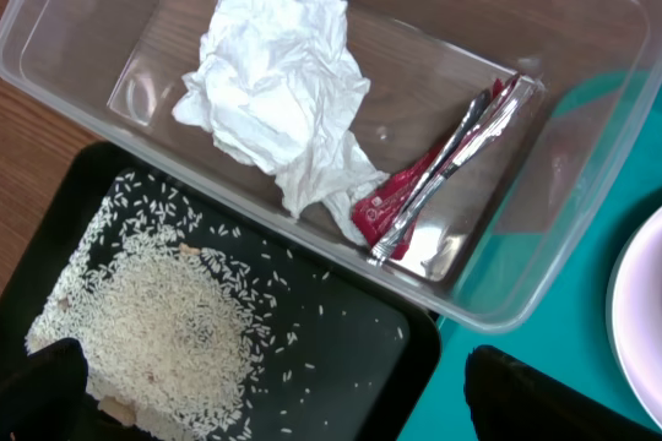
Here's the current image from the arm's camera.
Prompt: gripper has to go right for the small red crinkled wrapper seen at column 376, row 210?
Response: yep

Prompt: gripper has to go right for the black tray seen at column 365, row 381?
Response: yep

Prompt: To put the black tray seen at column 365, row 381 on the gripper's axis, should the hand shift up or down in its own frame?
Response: down

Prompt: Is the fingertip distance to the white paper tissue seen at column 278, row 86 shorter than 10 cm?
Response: nope

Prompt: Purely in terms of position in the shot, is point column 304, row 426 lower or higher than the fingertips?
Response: lower

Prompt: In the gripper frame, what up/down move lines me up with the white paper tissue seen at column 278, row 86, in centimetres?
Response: up 4

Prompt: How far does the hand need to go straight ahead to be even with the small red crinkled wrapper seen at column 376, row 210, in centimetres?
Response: 17

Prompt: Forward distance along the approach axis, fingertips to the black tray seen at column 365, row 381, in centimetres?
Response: 13

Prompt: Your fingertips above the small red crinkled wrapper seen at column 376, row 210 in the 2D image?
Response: nope

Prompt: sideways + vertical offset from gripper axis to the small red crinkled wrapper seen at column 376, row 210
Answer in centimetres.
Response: right 7 and down 4

